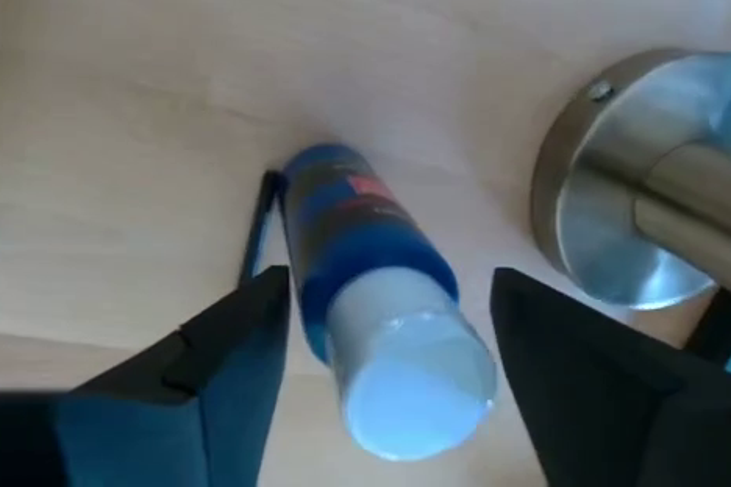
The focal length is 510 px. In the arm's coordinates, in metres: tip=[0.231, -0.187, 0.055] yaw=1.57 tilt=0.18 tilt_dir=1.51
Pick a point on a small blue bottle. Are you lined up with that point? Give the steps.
Small blue bottle: pixel (375, 292)
Spot straight below the gripper: (397, 289)
Offset right in the image ≈ -0.009 m
Offset up in the image ≈ 0.010 m
Image right, in the arm's axes = (cos(yaw), sin(yaw)) = (cos(1.57), sin(1.57)) = (0.001, 1.000)
Image up, in the arm's axes = (-sin(yaw), cos(yaw)) = (-1.000, 0.001)
Move = offset right · image right + offset up · image up = -0.009 · (0.001, 1.000) + 0.010 · (-1.000, 0.001) = (-0.010, -0.009) m
Target = tip + move = (0.231, -0.187) + (-0.010, -0.009) = (0.221, -0.196) m
Distance to move = √((-0.010)² + (-0.009)²) = 0.013 m
Lined up (within 0.02 m)? 0.013 < 0.02, so yes
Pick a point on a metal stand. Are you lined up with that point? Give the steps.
Metal stand: pixel (680, 191)
Spot straight below the gripper: (397, 289)
Offset right in the image ≈ 0.103 m
Offset up in the image ≈ 0.003 m
Image right, in the arm's axes = (cos(yaw), sin(yaw)) = (cos(1.57), sin(1.57)) = (0.001, 1.000)
Image up, in the arm's axes = (-sin(yaw), cos(yaw)) = (-1.000, 0.001)
Move = offset right · image right + offset up · image up = 0.103 · (0.001, 1.000) + 0.003 · (-1.000, 0.001) = (-0.003, 0.103) m
Target = tip + move = (0.231, -0.187) + (-0.003, 0.103) = (0.228, -0.084) m
Distance to move = √((-0.003)² + 0.103²) = 0.103 m
Lined up (within 0.02 m)? 0.103 ≥ 0.02, so no
